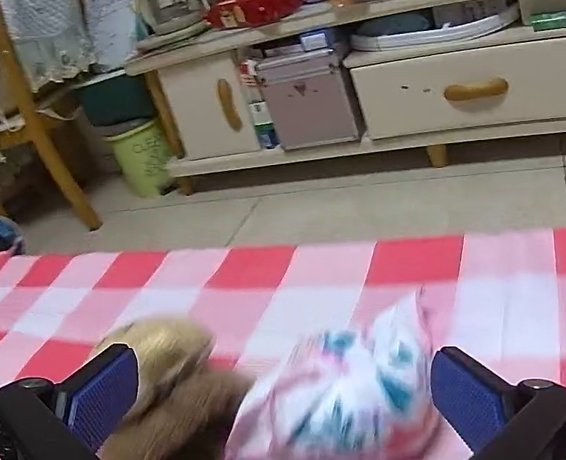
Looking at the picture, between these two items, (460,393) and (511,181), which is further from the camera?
(511,181)

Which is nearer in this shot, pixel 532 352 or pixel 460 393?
pixel 460 393

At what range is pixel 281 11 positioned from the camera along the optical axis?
1109 millimetres

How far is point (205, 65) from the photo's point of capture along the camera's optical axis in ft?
4.04

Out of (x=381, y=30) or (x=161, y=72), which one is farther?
(x=161, y=72)

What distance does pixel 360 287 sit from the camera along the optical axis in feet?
0.96

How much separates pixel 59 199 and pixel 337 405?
185.6 cm

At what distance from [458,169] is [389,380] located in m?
1.06

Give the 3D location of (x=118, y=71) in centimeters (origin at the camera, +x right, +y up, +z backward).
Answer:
(-46.5, 44.5, -146.3)

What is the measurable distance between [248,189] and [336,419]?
1249mm

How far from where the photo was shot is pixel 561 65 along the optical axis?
949mm

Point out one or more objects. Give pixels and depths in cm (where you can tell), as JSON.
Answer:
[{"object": "floral pouch", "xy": [345, 404], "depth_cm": 17.9}, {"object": "brown plush", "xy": [177, 404]}]

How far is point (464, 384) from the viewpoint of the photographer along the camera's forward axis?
10.6 cm

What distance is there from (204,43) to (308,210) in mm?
446

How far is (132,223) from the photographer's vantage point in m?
1.48

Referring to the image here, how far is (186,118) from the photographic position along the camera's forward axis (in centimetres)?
133.8

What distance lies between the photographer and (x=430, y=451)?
181 mm

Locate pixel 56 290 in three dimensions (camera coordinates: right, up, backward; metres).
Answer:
(-0.175, -0.047, -0.399)
